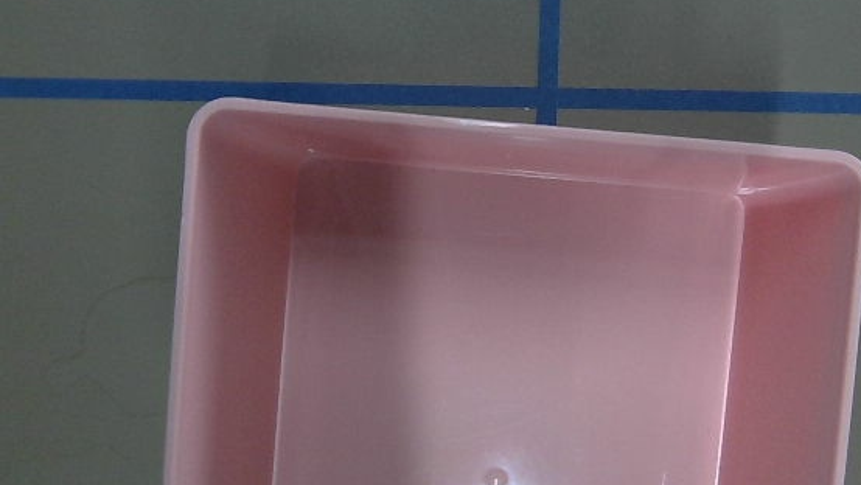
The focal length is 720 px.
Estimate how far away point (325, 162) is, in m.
0.355
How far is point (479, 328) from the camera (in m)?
0.359
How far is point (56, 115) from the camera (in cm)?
35.8
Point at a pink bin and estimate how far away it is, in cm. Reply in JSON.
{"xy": [505, 373], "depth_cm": 36.0}
